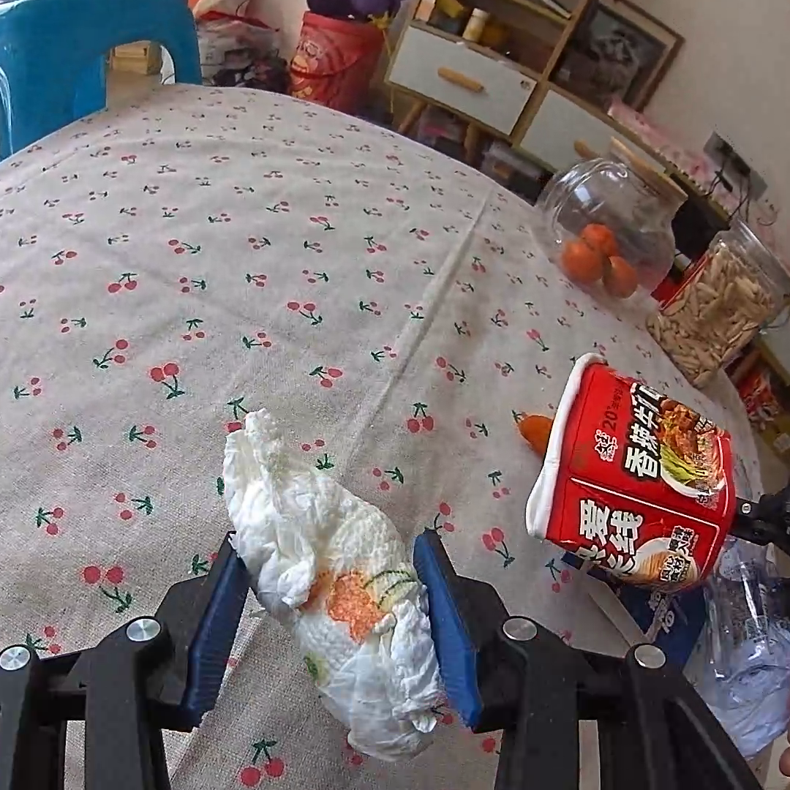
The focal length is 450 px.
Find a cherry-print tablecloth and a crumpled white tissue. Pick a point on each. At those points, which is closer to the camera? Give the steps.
Cherry-print tablecloth: at (49, 316), depth ~ 18.0 cm
Crumpled white tissue: at (312, 506), depth ~ 10.4 cm
Depths: 10.4 < 18.0
Answer: crumpled white tissue
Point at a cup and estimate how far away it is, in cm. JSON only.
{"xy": [634, 477], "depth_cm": 14.2}
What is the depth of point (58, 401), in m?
0.16
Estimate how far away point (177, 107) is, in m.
0.33
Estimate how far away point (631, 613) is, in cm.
17.4
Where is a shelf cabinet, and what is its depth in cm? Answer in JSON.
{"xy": [488, 74], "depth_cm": 82.5}
